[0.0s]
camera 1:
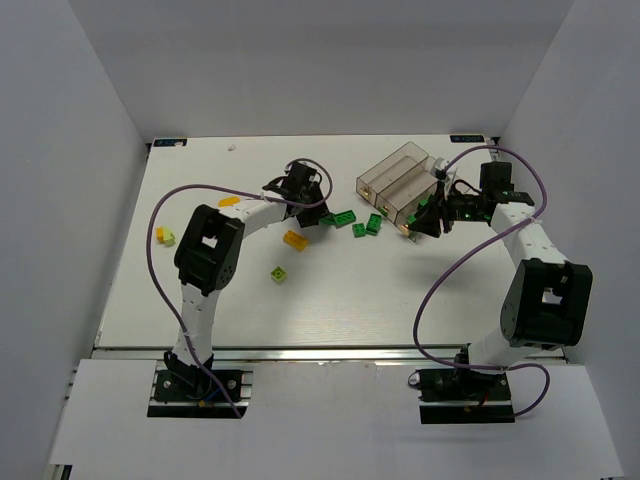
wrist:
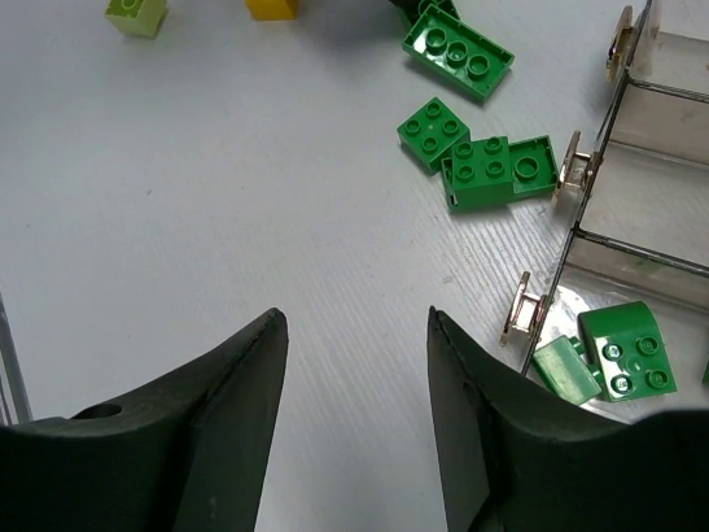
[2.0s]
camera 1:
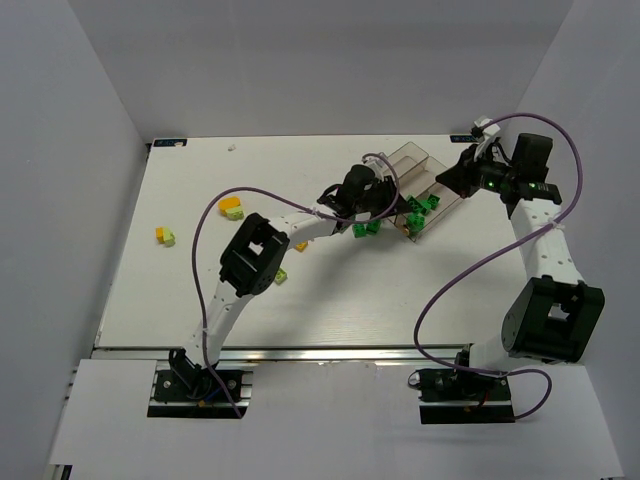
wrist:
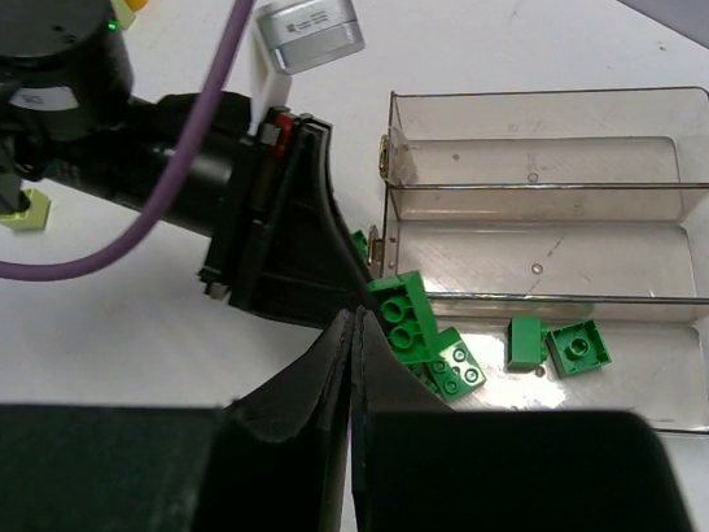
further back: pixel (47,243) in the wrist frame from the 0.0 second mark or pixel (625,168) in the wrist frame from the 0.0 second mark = pixel (47,243) in the wrist frame from the 0.0 second mark
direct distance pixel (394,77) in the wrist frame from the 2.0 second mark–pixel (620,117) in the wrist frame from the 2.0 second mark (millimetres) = 198
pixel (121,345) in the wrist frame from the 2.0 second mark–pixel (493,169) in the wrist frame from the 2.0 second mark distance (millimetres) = 343
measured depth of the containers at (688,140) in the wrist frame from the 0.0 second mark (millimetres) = 260
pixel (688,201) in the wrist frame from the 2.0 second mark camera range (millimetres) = 342
